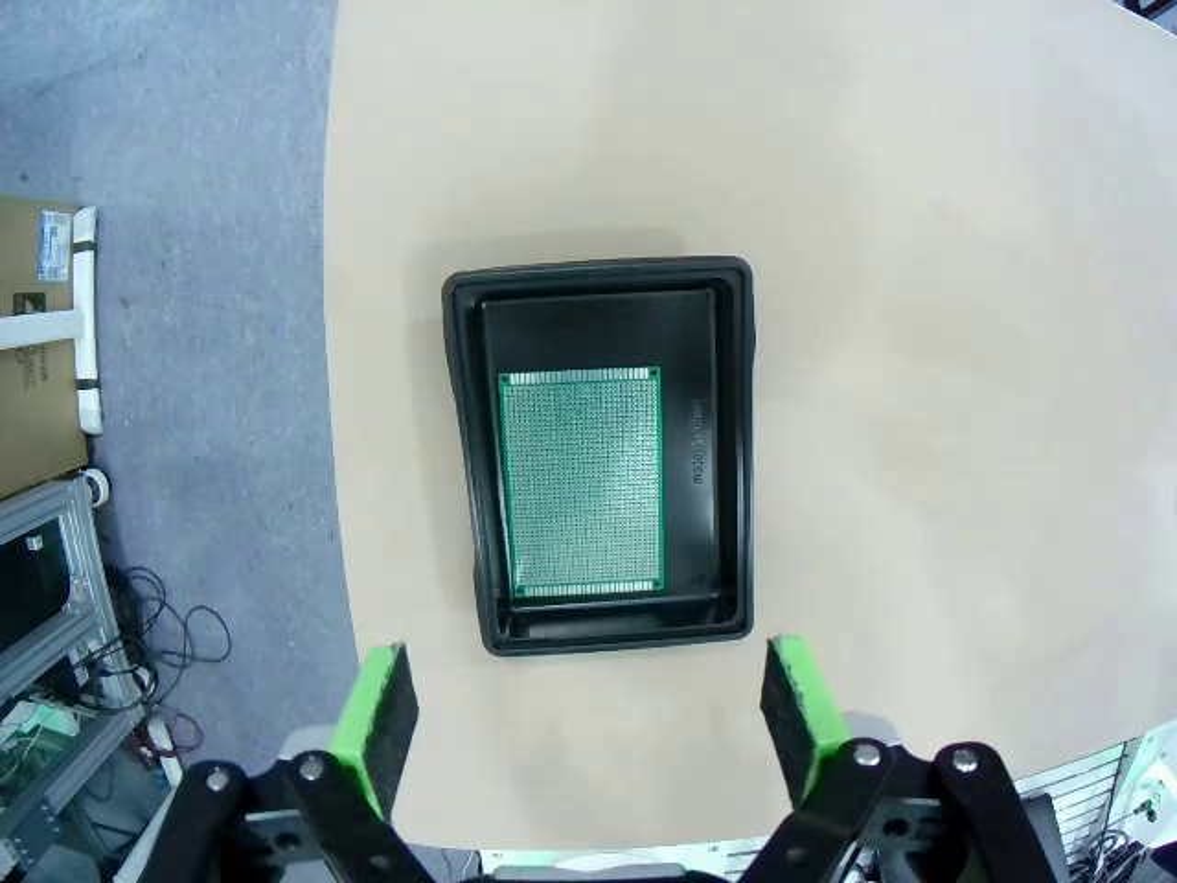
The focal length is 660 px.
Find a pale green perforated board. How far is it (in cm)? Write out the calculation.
Location: (582, 431)
Endpoints: (578, 370), (589, 592)
Size in the image = √((589 - 578)² + (592 - 370)²) = 222 px
Physical size ≈ 11.7 cm
Depth = focal length × physical size / size in the image = 660 × 11.7 / 222 = 34.8 cm
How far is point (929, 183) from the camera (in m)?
0.306
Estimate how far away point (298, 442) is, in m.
1.197
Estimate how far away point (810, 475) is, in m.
0.340
